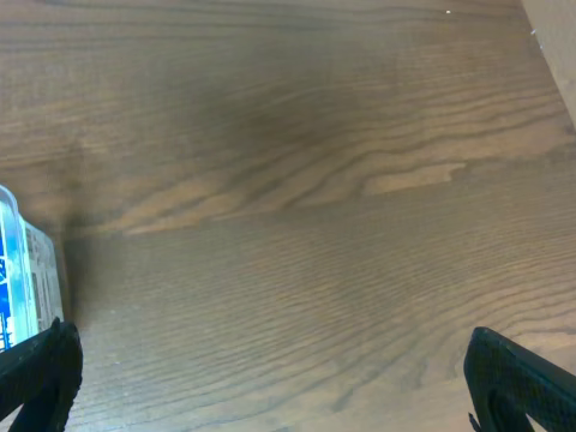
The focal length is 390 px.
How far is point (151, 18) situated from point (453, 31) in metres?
0.342

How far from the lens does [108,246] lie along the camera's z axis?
1.071 ft

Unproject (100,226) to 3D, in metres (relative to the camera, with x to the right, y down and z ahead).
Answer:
(-0.163, 0.009, 0.329)

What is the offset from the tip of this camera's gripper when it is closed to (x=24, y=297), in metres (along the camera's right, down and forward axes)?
(-0.161, 0.016, 0.141)

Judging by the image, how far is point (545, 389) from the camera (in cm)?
7.1

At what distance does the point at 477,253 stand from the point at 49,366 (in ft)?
1.293

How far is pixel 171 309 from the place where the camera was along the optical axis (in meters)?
0.324

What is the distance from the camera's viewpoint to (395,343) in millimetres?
355

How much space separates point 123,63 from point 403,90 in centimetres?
29.3

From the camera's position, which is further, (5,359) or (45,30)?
(45,30)

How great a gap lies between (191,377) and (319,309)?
4.83 inches

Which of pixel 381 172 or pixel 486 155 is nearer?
pixel 381 172

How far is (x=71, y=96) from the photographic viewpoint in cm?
35.3

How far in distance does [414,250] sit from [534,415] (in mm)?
317

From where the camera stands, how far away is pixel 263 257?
0.351m

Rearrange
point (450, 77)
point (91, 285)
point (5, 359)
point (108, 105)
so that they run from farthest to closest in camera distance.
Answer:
1. point (450, 77)
2. point (108, 105)
3. point (91, 285)
4. point (5, 359)

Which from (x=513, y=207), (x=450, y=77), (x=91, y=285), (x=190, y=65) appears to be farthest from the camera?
(x=450, y=77)

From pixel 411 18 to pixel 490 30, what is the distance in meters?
0.103

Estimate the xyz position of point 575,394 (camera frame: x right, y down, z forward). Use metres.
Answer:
(0.048, 0.030, 0.066)

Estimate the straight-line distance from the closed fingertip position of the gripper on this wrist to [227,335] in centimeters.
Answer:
24.7

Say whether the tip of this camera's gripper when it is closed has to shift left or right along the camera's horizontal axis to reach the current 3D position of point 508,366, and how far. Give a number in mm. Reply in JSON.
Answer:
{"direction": "right", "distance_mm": 49}

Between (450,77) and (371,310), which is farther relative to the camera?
(450,77)

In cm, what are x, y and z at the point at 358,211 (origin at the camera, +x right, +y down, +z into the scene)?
(6.7, -0.4, 38.0)

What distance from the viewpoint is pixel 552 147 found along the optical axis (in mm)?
448

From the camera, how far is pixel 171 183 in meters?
0.351

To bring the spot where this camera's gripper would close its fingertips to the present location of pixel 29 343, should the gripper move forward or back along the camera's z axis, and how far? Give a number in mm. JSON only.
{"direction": "back", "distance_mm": 18}

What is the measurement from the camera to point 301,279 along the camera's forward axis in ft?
1.158
